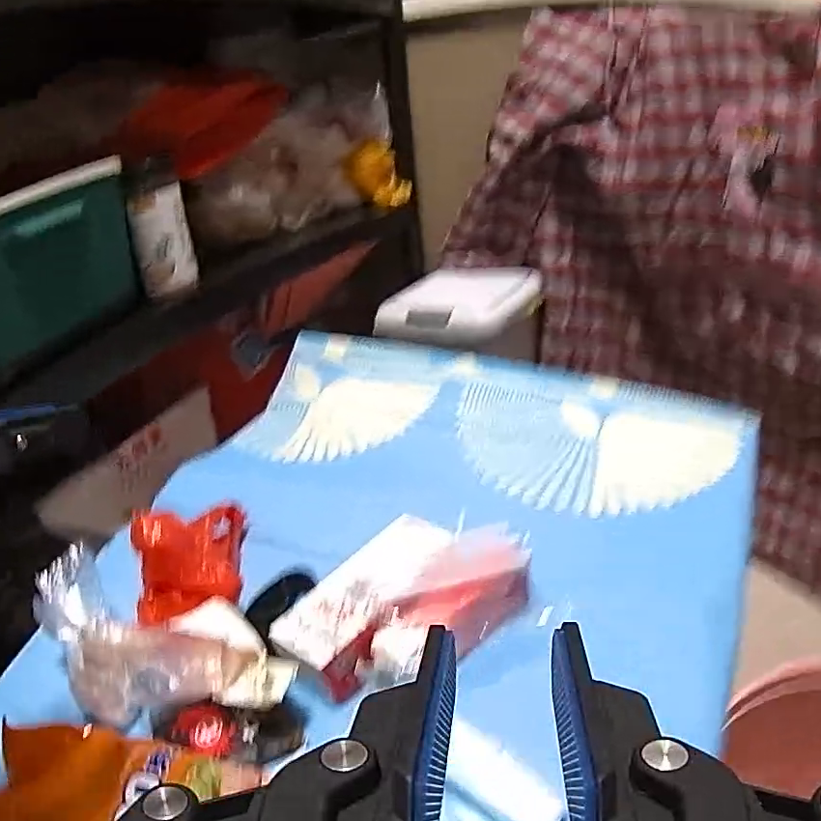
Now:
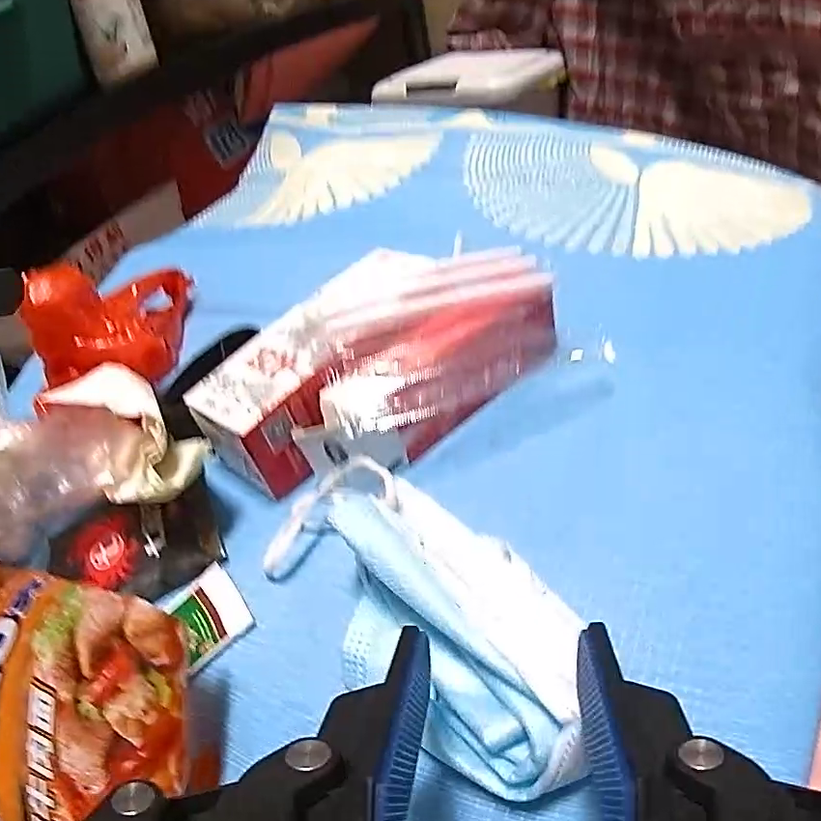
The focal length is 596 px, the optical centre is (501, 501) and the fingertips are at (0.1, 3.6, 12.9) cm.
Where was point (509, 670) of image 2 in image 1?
[501, 816]
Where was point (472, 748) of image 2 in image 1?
out of view
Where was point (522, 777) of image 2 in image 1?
out of view
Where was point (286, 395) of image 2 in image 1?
[349, 641]
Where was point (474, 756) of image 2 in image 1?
out of view
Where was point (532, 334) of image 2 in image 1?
[514, 595]
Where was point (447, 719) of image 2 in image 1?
out of view
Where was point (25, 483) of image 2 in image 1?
[134, 672]
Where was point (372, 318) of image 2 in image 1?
[403, 583]
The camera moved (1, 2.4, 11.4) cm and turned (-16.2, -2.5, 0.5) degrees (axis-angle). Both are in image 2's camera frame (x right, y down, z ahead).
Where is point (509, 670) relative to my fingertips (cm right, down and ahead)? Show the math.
Same point in image 1: (501, 816)
Lens distortion: too large to triangulate
Depth ≈ 12.8 cm
Right of the camera = (x − centre x) × depth / focal length = (509 − 501) × 12.8 / 596 = 0.2 cm
Down from the camera = (y − centre y) × depth / focal length = (670 − 501) × 12.8 / 596 = 3.6 cm
Offset = (right, down, depth) − fingertips = (0.2, 3.6, 12.8) − (0.1, 3.6, 12.9) = (0.1, 0.0, -0.1) cm
Between the fingers? yes
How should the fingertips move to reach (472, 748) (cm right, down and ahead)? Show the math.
Same point in image 1: out of view, so can't triangulate
Depth ≈ 13.2 cm
Right of the camera ≈ -0.7 cm
Down from the camera ≈ 5.8 cm
Offset = (right, down, depth) − fingertips = (-0.7, 5.8, 13.2) − (0.1, 3.6, 12.9) = (-0.8, 2.2, 0.3) cm
Between the fingers? no
